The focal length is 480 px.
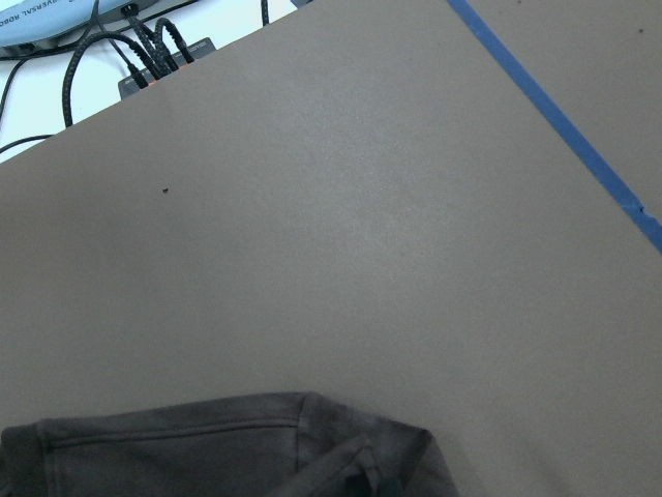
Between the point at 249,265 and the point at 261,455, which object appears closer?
the point at 261,455

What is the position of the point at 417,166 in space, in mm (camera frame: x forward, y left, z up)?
(272, -48, 46)

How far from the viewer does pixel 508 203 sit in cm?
25.7

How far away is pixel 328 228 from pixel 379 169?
46 mm

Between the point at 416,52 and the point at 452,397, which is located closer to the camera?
the point at 452,397

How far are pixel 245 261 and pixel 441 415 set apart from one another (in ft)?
0.421

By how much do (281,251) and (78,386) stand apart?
128 mm

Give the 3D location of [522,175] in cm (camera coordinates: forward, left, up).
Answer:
(26.2, -10.4, 3.9)

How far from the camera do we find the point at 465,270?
0.247 m

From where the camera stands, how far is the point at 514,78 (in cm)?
28.4

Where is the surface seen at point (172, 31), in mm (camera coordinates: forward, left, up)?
(379, 127, 171)

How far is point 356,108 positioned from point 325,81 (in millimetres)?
29

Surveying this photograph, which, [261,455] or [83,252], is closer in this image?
[261,455]

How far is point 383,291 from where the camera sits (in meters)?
0.249

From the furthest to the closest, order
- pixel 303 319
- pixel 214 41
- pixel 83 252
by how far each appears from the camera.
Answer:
pixel 214 41 > pixel 83 252 > pixel 303 319

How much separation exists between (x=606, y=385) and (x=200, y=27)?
1.371 feet

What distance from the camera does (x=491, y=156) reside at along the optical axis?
26.8 centimetres

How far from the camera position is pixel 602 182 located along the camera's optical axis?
255 millimetres

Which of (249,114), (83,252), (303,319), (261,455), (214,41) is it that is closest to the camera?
(261,455)

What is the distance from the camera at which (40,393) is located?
9.93 inches

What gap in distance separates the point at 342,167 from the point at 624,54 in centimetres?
17.9

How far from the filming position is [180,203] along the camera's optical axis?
28.3cm

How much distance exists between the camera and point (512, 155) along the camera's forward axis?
0.267 m
